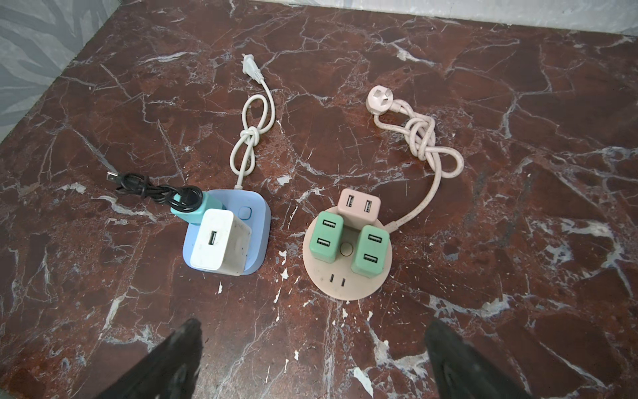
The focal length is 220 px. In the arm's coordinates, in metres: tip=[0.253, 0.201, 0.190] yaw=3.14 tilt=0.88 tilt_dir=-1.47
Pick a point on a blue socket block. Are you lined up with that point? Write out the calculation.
Blue socket block: at (244, 202)
Spot straight below the gripper: (328, 313)
Error right in the picture ~ -0.100 m
Error up in the picture ~ 0.123 m
Picture right, in the arm's axes = (cos(yaw), sin(yaw)) = (cos(3.14), sin(3.14)) = (-1.000, 0.002)
Picture up, in the arm's axes = (-sin(yaw), cos(yaw)) = (-0.002, -1.000)
Move = error right * picture right + error up * picture up = -0.100 * (-1.000, 0.002) + 0.123 * (-0.002, -1.000) = (0.100, -0.123) m
New position = tip + move = (0.253, 0.201) + (0.100, -0.123) = (0.353, 0.078) m
Distance to move = sqrt(0.100**2 + (-0.123)**2) = 0.159 m
Lined up (within 0.02 m)? 0.159 >= 0.02, so no
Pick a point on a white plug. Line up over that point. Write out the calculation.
White plug: at (222, 241)
Spot straight below the gripper: (328, 313)
Error right in the picture ~ -0.094 m
Error up in the picture ~ 0.063 m
Picture right, in the arm's axes = (cos(yaw), sin(yaw)) = (cos(3.14), sin(3.14)) = (-1.000, 0.002)
Picture up, in the arm's axes = (-sin(yaw), cos(yaw)) = (-0.002, -1.000)
Move = error right * picture right + error up * picture up = -0.094 * (-1.000, 0.002) + 0.063 * (-0.002, -1.000) = (0.094, -0.063) m
New position = tip + move = (0.253, 0.201) + (0.094, -0.063) = (0.347, 0.138) m
Distance to move = sqrt(0.094**2 + (-0.063)**2) = 0.113 m
Lined up to begin with (within 0.02 m)? 0.113 >= 0.02, so no
